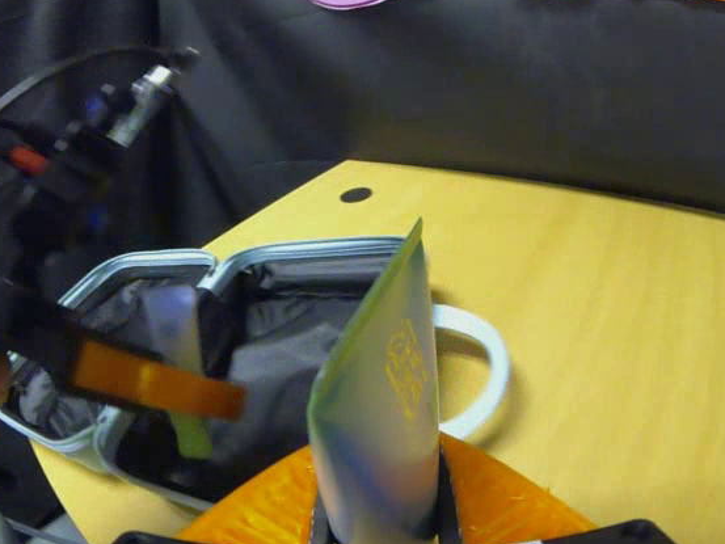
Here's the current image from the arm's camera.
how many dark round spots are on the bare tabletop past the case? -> There's one, near the far edge of the table.
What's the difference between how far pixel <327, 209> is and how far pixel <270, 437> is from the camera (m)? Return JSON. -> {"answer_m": 0.355}
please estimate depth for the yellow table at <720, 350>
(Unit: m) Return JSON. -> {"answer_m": 0.279}
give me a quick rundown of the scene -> A wrist or gripper camera with orange fingers is holding a pale, flat-ended item with a yellow mark on it. Behind it, an open case with a dark lining and light blue trim sits on a light wood tabletop. Another blurry arm with an orange finger reaches in from the left, and dark cloth hangs in the background.
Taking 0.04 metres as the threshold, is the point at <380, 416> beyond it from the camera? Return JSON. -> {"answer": true}
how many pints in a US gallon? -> 8 pints
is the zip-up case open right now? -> Yes, it's lying open with its dark lining showing.
